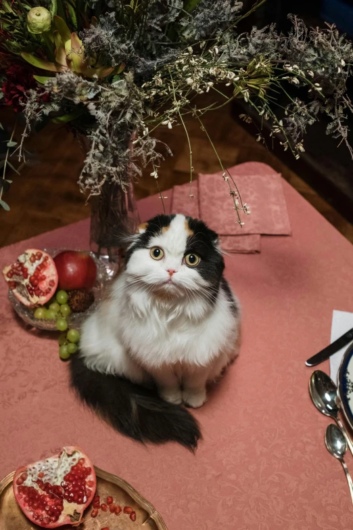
Can you estimate how wide the glass bowl of fruit actually is? Roughly is fine.
About 0.2 metres.
To pick up the calico cat, how wide is it across? Roughly is fine.
About 0.2 metres.
Which sits closer to the camera, the calico cat or the glass vase, in this frame?
The calico cat.
